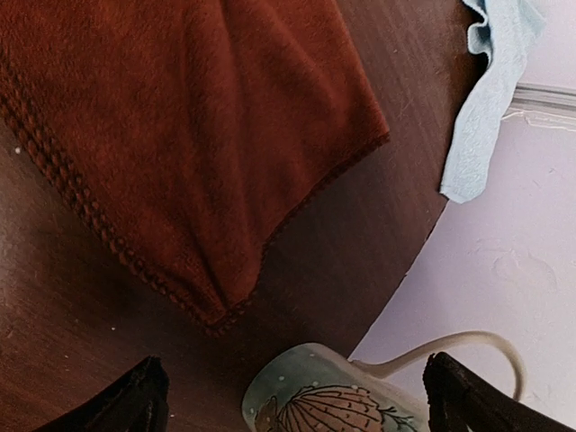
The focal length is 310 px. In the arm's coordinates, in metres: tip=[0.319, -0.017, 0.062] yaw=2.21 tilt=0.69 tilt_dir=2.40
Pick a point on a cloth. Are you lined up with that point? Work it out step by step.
Cloth: pixel (186, 123)
Spot straight below the gripper: (222, 308)
Gap right in the picture ≈ -0.010 m
Gap up in the picture ≈ 0.081 m
Picture right, in the arm's axes = (cos(yaw), sin(yaw)) = (cos(2.21), sin(2.21)) = (-0.597, 0.803)
Picture up, in the arm's axes = (-sin(yaw), cos(yaw)) = (-0.803, -0.597)
Move = gap right × picture right + gap up × picture up = -0.010 × (-0.597, 0.803) + 0.081 × (-0.803, -0.597) = (-0.059, -0.056) m
Target = tip + move = (0.319, -0.017) + (-0.059, -0.056) = (0.260, -0.073) m
Length of the move = √((-0.059)² + (-0.056)²) = 0.081 m
Lined up (within 0.02 m)? 0.081 ≥ 0.02, so no
